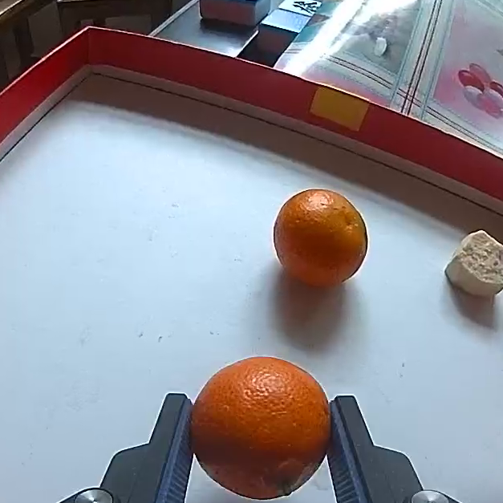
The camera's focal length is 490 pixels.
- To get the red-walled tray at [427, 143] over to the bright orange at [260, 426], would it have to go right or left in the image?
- Left
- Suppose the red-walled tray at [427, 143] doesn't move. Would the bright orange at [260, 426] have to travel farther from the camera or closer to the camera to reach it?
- Farther
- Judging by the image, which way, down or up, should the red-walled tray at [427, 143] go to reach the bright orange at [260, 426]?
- Down
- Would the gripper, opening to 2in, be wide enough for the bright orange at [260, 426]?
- Yes
